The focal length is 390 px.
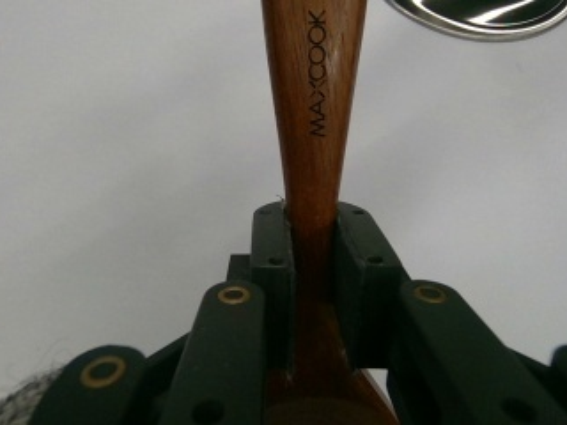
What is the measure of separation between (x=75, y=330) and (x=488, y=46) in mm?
266

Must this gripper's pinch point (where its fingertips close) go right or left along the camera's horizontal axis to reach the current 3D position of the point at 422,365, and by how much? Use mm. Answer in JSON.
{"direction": "right", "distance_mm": 17}

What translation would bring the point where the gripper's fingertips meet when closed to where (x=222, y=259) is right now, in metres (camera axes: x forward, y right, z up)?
(0.061, -0.033, -0.014)

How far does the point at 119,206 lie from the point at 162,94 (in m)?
0.066

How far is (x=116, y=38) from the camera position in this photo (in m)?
0.216

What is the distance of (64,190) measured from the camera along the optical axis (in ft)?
0.595

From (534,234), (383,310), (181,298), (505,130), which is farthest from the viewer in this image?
(505,130)

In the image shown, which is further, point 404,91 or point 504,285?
point 404,91

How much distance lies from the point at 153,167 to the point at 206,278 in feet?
0.206

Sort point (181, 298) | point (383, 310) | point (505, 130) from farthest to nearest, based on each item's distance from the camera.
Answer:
point (505, 130), point (181, 298), point (383, 310)

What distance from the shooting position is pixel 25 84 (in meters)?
0.202

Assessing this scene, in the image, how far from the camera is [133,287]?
0.168 m

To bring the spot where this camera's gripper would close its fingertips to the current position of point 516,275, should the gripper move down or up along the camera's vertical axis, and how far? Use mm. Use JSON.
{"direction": "down", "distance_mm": 22}

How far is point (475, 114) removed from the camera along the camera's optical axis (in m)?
0.213

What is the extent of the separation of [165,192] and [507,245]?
0.166 m

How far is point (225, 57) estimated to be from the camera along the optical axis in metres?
0.216

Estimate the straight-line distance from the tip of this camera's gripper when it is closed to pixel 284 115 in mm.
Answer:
42

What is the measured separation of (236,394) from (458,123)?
0.663 ft

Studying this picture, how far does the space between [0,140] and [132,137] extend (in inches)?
2.62

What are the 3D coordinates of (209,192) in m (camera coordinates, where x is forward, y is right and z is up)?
(0.186, -0.036, 0.010)

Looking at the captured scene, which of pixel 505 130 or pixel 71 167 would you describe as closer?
pixel 71 167

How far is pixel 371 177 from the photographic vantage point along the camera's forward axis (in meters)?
0.195

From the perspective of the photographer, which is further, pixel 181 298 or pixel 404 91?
pixel 404 91

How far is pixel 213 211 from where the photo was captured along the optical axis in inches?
7.18

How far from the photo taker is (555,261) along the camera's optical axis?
0.608 ft

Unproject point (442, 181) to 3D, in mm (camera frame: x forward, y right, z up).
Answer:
(197, 80, 16)

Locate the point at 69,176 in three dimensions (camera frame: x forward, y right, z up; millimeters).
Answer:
(184, -105, 18)
